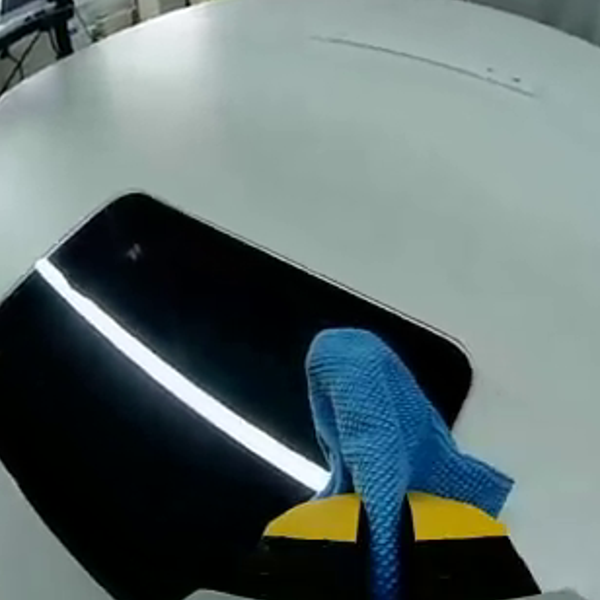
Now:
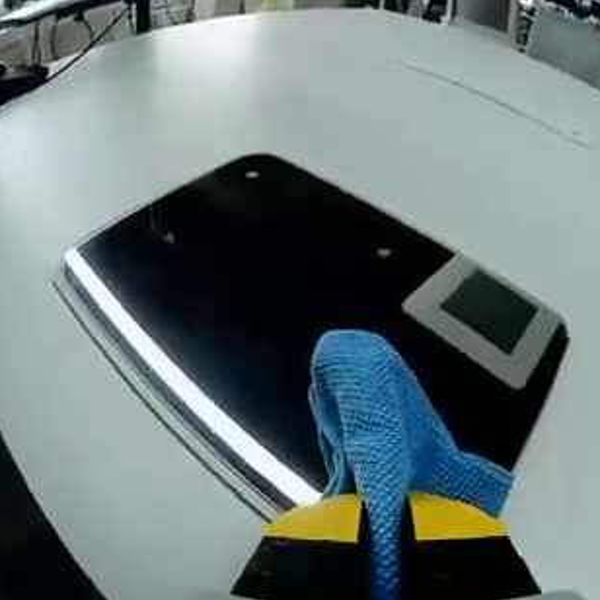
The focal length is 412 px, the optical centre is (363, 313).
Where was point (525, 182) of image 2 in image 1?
[453, 157]
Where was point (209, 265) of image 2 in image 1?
[76, 353]
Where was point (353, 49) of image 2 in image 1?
[271, 32]
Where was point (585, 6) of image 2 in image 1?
out of view
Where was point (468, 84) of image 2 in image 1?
[397, 47]
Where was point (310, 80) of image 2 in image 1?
[214, 81]
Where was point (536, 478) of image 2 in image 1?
hidden
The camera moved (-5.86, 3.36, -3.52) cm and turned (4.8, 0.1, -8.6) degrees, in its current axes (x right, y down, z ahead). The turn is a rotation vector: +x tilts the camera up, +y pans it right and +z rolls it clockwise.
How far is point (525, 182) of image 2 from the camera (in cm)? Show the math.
Same point in image 1: (453, 157)
Lens distortion: too large to triangulate
Estimated depth: about 31.4 cm
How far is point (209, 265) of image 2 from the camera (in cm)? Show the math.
Same point in image 1: (76, 353)
Lens distortion: too large to triangulate
Estimated depth: about 18.5 cm
